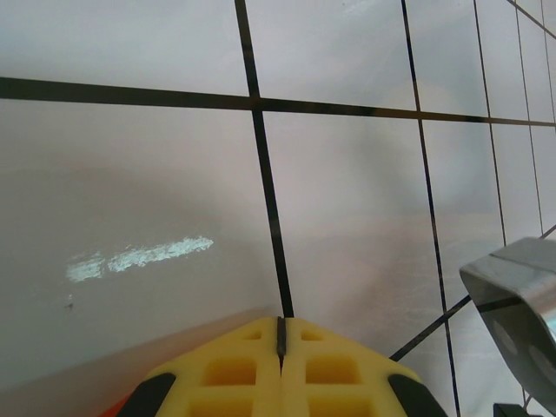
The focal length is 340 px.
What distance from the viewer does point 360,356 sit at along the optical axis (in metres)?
0.070

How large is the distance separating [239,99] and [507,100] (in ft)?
0.830

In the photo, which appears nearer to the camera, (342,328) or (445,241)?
(342,328)

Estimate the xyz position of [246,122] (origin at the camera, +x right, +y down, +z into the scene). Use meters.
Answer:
(-0.009, -0.025, 0.098)

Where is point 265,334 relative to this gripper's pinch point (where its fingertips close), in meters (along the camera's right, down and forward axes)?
(-0.004, -0.005, -0.013)

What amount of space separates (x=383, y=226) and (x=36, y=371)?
0.119 metres

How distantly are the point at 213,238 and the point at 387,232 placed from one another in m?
0.080

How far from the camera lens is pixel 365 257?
130 millimetres

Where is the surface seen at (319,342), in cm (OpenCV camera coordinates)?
(1.0, 2.9, 7.6)

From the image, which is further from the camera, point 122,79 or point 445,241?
point 445,241

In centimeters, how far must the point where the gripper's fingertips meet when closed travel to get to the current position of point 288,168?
4.9

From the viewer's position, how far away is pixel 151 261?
78 millimetres

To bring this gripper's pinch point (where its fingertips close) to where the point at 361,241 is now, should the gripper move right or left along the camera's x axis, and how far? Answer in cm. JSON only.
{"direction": "right", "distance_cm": 3.1}

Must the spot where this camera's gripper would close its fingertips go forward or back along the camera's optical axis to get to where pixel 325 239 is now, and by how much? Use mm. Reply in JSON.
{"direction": "forward", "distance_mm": 23}

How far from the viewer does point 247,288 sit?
95 millimetres

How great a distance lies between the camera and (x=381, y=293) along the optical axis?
13.5cm

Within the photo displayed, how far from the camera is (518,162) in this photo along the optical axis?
0.265m

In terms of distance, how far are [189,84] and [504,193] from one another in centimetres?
23.8

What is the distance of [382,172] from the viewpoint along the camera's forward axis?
5.56 inches

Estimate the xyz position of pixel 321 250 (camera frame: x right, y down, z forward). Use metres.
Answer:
(0.015, 0.013, 0.115)

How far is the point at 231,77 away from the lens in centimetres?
9.6

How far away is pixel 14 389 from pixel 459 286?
0.618ft

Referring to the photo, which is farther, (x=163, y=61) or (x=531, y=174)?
(x=531, y=174)

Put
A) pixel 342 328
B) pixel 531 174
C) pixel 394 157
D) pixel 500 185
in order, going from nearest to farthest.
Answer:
pixel 342 328, pixel 394 157, pixel 500 185, pixel 531 174

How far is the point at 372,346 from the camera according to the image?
0.129 meters

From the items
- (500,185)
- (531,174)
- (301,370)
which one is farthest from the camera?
(531,174)

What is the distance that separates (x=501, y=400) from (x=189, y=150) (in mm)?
243
